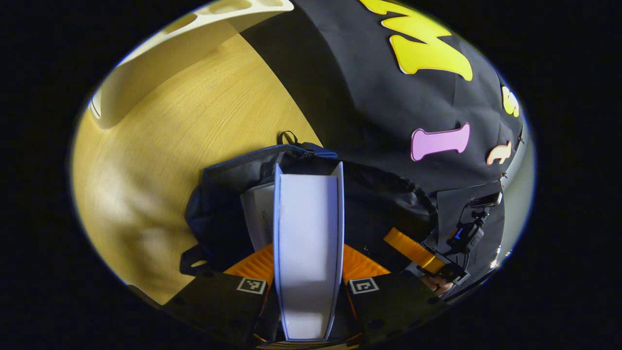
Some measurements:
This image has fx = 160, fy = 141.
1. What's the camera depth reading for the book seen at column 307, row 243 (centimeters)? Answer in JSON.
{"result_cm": 9.1}
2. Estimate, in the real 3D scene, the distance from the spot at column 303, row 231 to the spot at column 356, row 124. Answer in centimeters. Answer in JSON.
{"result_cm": 45.8}
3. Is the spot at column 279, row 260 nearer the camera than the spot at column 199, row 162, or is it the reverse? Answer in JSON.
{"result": "spot at column 279, row 260"}
